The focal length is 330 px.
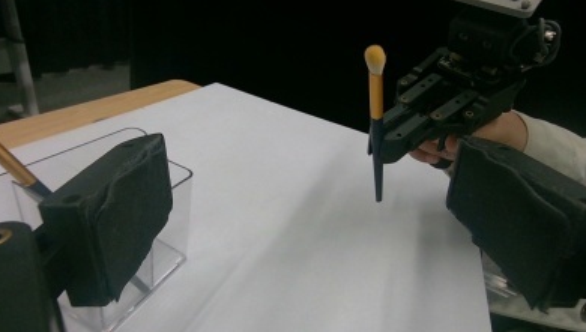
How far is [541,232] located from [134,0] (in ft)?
5.118

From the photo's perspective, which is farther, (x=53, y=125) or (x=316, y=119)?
(x=316, y=119)

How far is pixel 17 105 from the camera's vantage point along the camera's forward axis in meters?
1.655

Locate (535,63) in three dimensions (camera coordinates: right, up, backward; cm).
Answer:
(17.0, 7.1, -22.9)

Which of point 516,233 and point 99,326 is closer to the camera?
point 516,233

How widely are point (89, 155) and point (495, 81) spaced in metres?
0.292

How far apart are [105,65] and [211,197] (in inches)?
99.73

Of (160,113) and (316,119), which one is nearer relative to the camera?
(160,113)

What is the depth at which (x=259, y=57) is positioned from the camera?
118.7 cm

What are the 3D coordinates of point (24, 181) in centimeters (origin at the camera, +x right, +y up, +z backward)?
(-14.5, -0.8, -17.2)

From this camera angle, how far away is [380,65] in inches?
6.67

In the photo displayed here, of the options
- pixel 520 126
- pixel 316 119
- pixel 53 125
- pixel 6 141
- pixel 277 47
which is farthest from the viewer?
pixel 277 47

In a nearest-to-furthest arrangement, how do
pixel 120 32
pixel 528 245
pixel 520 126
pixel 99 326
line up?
pixel 528 245 < pixel 99 326 < pixel 520 126 < pixel 120 32

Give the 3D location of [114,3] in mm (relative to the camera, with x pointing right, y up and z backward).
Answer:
(-1239, 1129, -2221)

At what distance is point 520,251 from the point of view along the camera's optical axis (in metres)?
0.073

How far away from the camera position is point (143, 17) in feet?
4.394

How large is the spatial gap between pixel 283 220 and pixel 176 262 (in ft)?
0.393

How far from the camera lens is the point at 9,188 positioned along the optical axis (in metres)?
0.175

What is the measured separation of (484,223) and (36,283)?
9.3 centimetres

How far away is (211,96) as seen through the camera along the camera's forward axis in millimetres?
601

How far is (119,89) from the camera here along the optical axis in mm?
2136

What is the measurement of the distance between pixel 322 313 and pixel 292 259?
0.188ft

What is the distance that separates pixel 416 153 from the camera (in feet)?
1.029
